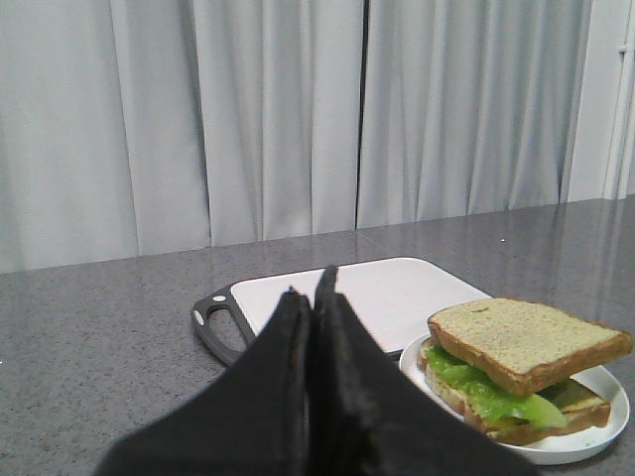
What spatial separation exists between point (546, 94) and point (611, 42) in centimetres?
20.4

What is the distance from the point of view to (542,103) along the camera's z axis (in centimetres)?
105.1

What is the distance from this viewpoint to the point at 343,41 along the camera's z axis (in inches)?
32.72

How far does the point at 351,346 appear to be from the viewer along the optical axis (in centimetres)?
8.8

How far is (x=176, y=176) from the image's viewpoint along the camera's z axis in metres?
0.777

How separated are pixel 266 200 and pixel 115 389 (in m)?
0.456

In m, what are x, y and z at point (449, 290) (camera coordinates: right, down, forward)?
(0.173, 0.097, 0.640)

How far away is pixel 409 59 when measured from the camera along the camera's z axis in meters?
0.900

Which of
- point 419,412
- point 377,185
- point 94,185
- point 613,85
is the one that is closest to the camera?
point 419,412

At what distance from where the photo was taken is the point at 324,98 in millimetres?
848

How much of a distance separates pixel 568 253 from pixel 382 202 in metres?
0.334

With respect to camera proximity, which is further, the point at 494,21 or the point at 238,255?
the point at 494,21

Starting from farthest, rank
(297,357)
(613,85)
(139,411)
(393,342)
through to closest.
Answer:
(613,85)
(393,342)
(139,411)
(297,357)

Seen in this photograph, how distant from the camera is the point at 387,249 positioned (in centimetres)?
82.2

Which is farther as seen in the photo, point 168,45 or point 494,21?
point 494,21

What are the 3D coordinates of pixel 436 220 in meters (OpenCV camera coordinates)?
(0.240, 0.010, 0.994)

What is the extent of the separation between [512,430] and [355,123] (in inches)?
24.57

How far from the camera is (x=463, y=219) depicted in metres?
1.003

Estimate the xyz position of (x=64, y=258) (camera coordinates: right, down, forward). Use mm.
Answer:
(-386, 65, 748)

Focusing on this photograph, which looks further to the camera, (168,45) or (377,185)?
(377,185)

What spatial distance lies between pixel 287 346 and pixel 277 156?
765 mm

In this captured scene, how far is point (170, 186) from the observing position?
30.64 inches

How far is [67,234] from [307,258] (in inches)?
14.36
